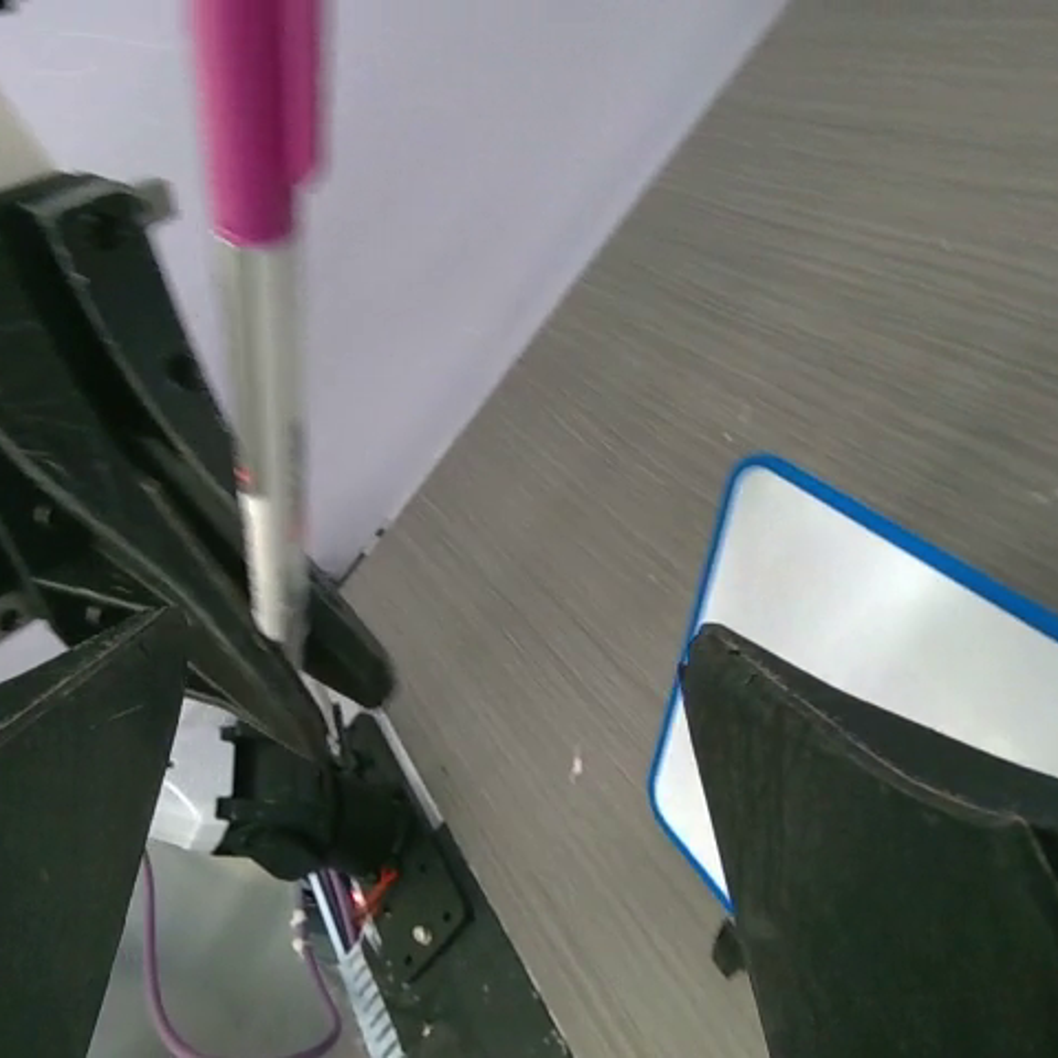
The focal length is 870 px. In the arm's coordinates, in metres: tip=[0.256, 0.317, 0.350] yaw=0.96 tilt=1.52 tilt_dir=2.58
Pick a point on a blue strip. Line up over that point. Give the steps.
Blue strip: pixel (1048, 622)
Going straight down, the gripper lands at: (1002, 928)
Error right in the image ≈ 0.070 m
Error up in the image ≈ 0.057 m
Image right, in the arm's axes = (cos(yaw), sin(yaw)) = (cos(0.96), sin(0.96)) = (0.574, 0.819)
Image up, in the arm's axes = (-sin(yaw), cos(yaw)) = (-0.819, 0.574)
Move = error right × image right + error up × image up = 0.070 × (0.574, 0.819) + 0.057 × (-0.819, 0.574) = (-0.007, 0.090) m
New position = tip + move = (0.256, 0.317) + (-0.007, 0.090) = (0.249, 0.407) m
Length of the move = √((-0.007)² + 0.090²) = 0.090 m
Lined up before the move (within 0.02 m)? 0.090 ≥ 0.02, so no
